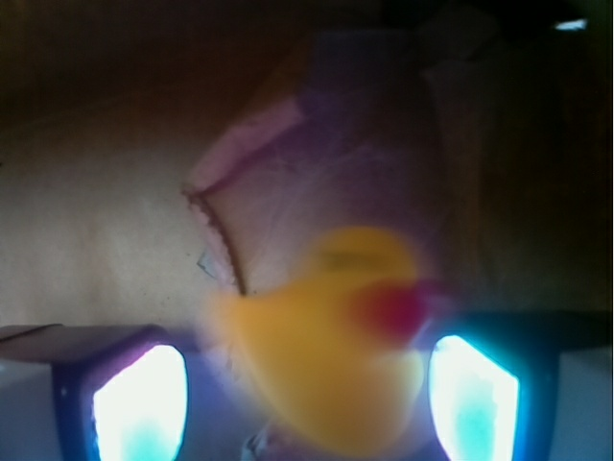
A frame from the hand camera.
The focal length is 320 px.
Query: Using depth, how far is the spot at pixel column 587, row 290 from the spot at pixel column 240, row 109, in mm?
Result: 92 mm
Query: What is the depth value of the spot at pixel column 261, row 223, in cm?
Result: 7.4 cm
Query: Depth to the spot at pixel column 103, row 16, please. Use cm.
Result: 8.1 cm
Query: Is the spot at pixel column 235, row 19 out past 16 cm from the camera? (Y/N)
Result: N
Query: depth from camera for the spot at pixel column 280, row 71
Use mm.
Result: 77 mm
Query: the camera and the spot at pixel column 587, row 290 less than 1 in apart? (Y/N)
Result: N
